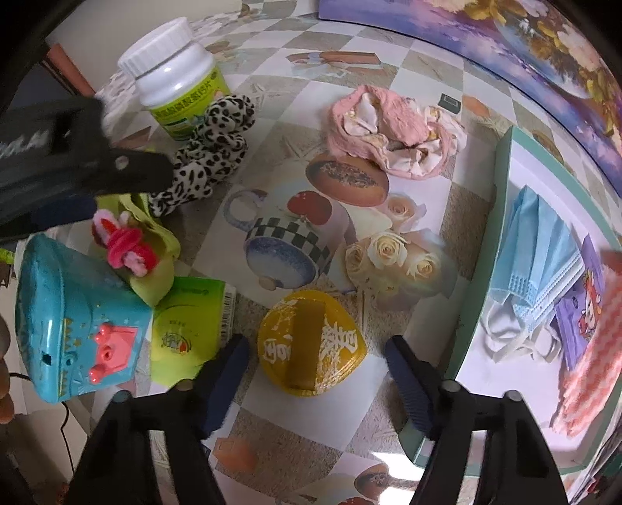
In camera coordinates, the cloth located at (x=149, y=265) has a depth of 10.9 cm.
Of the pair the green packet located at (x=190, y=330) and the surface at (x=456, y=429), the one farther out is the green packet located at (x=190, y=330).
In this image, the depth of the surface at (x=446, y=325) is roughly 11.8 cm.
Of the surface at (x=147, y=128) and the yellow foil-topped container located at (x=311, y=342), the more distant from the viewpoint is the surface at (x=147, y=128).
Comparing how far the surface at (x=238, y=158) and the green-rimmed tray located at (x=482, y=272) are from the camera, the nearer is the green-rimmed tray located at (x=482, y=272).
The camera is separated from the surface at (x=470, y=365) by 11.0 cm.
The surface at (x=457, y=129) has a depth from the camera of 11.6 cm.
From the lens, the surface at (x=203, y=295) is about 10.8 cm away.
